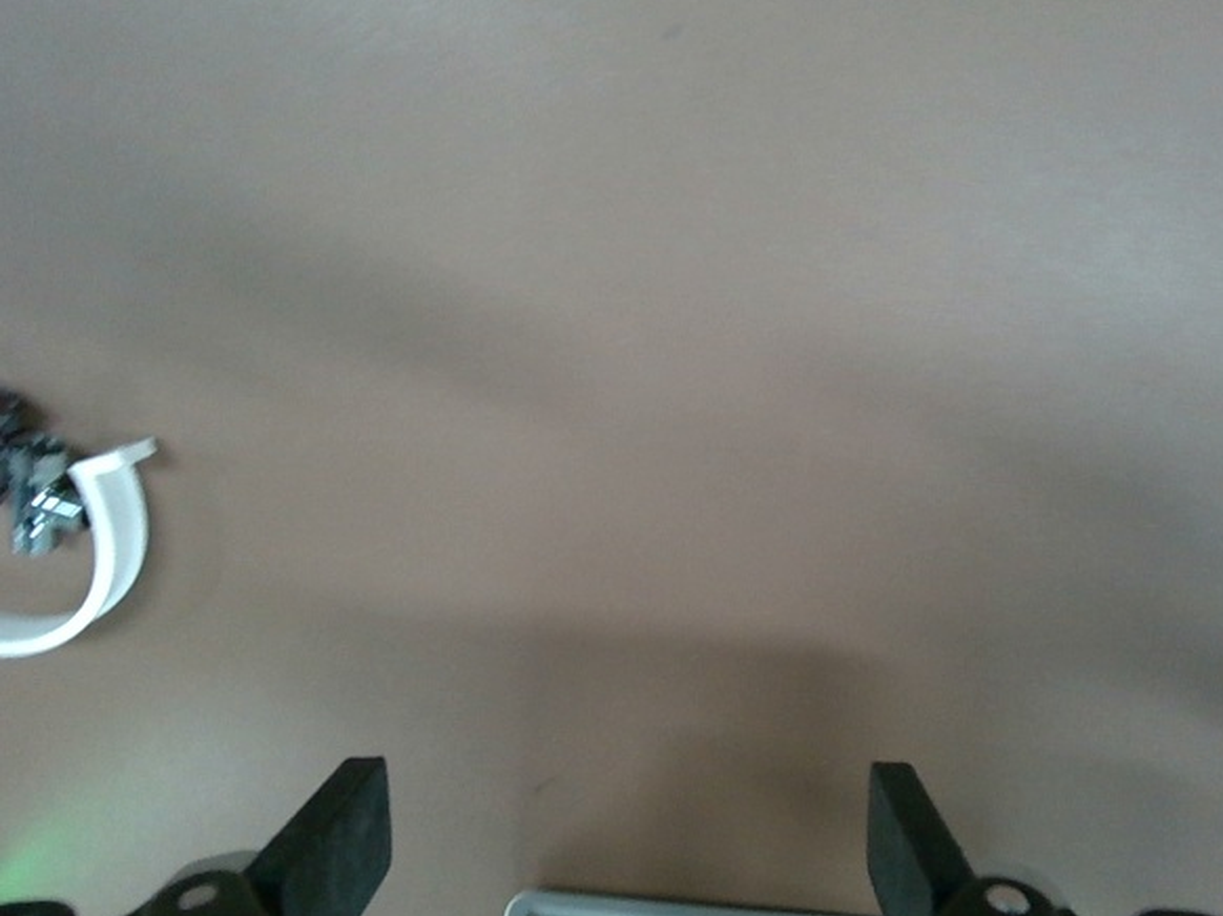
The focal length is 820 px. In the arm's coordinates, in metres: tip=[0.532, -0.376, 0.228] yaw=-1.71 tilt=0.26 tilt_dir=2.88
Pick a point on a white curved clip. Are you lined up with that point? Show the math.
White curved clip: pixel (106, 480)
Spot straight below the gripper: (671, 460)
Gap right in the image ≈ -0.266 m
Gap up in the image ≈ -0.003 m
Image right, in the arm's axes = (cos(yaw), sin(yaw)) = (cos(-1.71), sin(-1.71)) = (-0.139, -0.990)
Image up, in the arm's axes = (-sin(yaw), cos(yaw)) = (0.990, -0.139)
Move = gap right · image right + gap up · image up = -0.266 · (-0.139, -0.990) + (-0.003) · (0.990, -0.139) = (0.034, 0.264) m
Goal = tip + move = (0.532, -0.376) + (0.034, 0.264) = (0.566, -0.112) m
Length of the move = √(0.034² + 0.264²) = 0.266 m
Lined up (within 0.02 m)? 0.266 ≥ 0.02, so no
